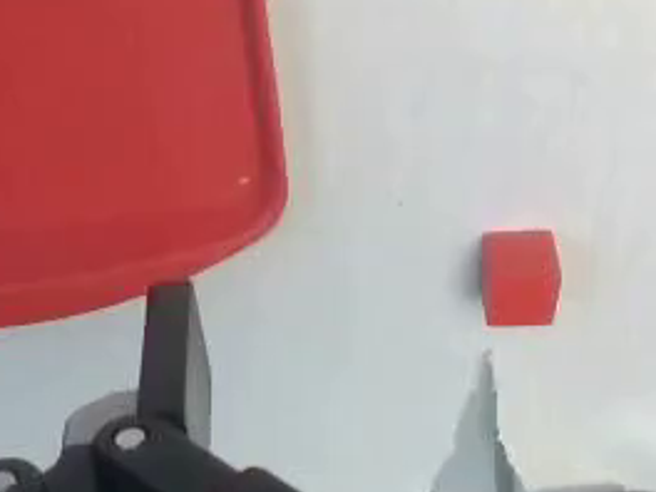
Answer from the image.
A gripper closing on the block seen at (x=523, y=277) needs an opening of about 3.1cm.
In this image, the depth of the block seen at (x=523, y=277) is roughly 62.5cm.
